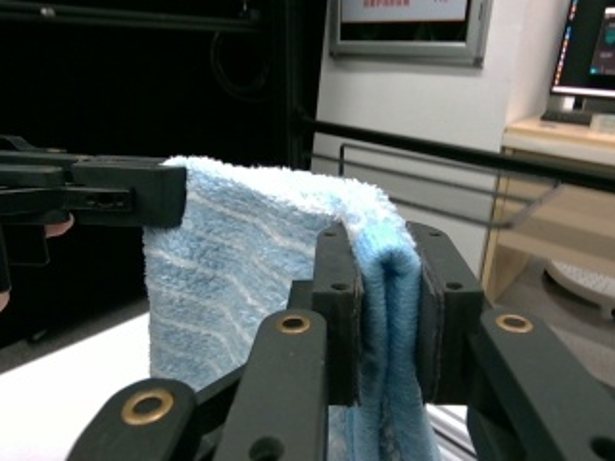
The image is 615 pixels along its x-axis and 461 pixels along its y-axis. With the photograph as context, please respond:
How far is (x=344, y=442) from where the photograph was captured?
0.089 m

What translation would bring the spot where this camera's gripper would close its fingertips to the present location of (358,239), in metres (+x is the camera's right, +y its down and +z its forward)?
(-0.007, -0.004, -0.018)

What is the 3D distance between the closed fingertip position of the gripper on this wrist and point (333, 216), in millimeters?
16

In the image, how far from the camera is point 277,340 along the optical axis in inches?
2.58

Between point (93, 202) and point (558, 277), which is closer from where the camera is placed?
point (93, 202)

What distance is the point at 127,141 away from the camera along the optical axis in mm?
1332

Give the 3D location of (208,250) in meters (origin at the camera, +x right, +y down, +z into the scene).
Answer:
(-0.037, 0.008, 0.162)

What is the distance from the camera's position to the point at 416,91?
1.455 metres

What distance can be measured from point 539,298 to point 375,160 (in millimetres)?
901

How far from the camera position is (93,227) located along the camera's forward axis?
4.918ft

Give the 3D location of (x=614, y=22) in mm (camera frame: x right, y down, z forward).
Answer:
(1041, -710, 1323)

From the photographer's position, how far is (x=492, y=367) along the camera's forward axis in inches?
2.38

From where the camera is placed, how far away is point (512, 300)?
1.672 meters

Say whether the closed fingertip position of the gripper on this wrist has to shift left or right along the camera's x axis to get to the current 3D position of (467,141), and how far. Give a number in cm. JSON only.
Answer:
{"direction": "right", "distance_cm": 52.9}

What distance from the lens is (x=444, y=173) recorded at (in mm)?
1477

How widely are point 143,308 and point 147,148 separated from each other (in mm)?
654

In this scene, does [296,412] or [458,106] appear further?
[458,106]

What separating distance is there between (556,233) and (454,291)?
1465 mm

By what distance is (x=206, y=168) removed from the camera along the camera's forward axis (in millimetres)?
170

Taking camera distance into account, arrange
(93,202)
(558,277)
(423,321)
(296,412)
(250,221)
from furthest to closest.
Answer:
(558,277) → (93,202) → (250,221) → (423,321) → (296,412)

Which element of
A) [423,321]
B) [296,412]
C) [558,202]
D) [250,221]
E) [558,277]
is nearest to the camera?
[296,412]

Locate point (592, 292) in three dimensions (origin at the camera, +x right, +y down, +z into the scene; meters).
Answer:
(1.127, 0.247, 1.551)

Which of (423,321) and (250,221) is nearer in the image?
(423,321)

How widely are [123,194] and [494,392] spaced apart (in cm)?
14.6

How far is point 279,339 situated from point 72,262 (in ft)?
5.332

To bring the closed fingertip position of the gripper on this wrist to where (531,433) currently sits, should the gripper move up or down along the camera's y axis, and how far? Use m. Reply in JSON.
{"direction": "down", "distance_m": 0.018}
